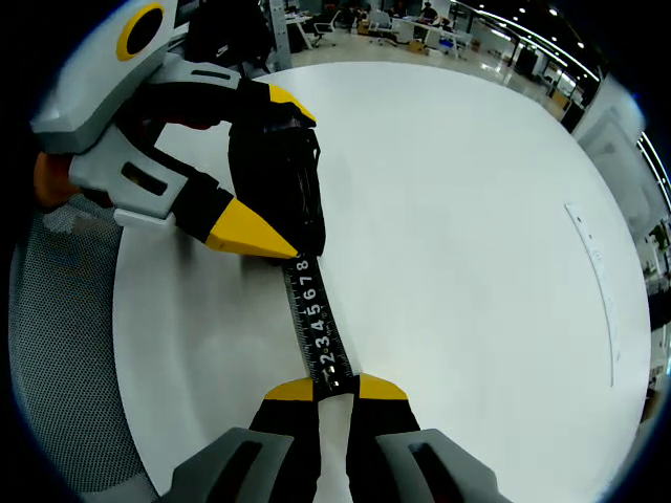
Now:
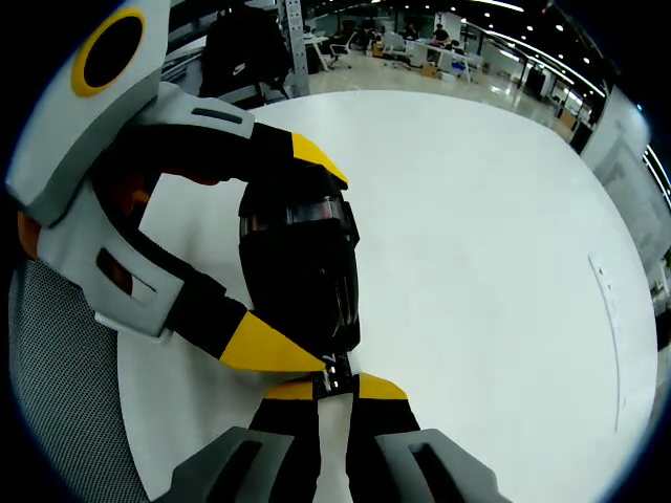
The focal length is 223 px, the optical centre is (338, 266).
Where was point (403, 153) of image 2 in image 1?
[374, 106]
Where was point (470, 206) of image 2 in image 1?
[435, 145]
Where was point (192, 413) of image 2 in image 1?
[177, 331]
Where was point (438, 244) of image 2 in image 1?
[404, 170]
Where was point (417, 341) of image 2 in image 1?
[386, 242]
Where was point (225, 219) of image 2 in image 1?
[216, 163]
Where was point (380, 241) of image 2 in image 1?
[350, 167]
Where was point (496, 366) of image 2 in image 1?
[469, 274]
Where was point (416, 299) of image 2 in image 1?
[383, 209]
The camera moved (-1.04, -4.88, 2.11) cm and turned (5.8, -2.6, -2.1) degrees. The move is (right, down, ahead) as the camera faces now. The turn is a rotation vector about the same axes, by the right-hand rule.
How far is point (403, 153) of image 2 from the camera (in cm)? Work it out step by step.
Match in image 1: (374, 106)
Lens distortion: too large to triangulate
Depth ≈ 22.6 cm
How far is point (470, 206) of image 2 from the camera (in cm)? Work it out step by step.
Match in image 1: (435, 145)
Lens distortion: too large to triangulate
Depth ≈ 18.8 cm
